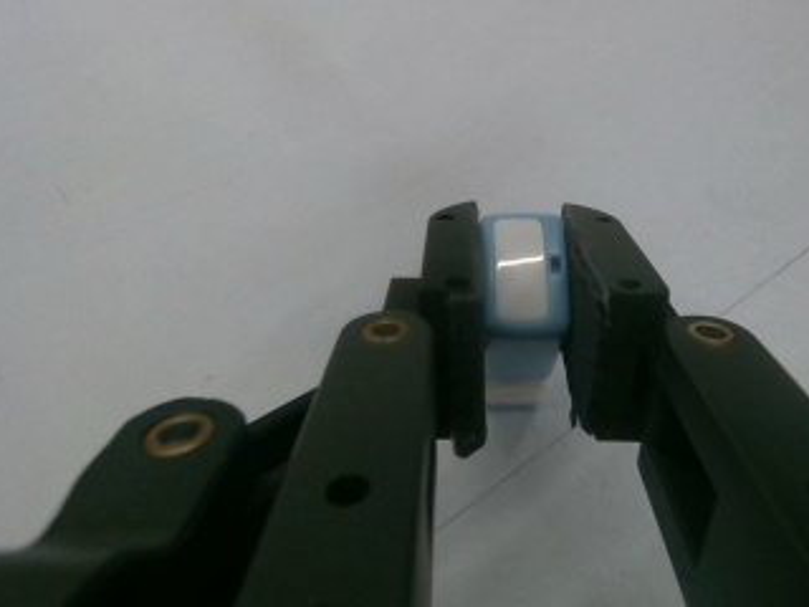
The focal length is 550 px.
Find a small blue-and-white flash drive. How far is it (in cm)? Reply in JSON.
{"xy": [527, 289], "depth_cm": 10.3}
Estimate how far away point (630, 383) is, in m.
0.089
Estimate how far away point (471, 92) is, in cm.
17.9
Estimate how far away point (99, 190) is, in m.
0.179
